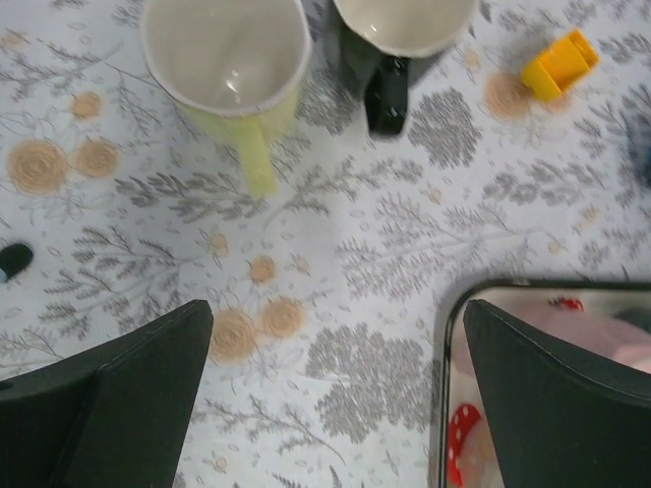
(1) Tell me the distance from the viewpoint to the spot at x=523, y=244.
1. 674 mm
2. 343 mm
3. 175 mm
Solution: 2
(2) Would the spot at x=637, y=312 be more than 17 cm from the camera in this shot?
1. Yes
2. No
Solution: 1
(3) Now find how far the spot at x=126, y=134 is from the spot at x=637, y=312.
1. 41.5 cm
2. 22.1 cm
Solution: 1
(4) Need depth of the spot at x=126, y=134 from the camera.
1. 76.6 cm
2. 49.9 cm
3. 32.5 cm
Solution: 3
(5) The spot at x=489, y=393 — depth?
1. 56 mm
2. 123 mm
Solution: 2
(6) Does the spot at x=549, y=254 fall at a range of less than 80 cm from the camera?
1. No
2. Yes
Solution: 2
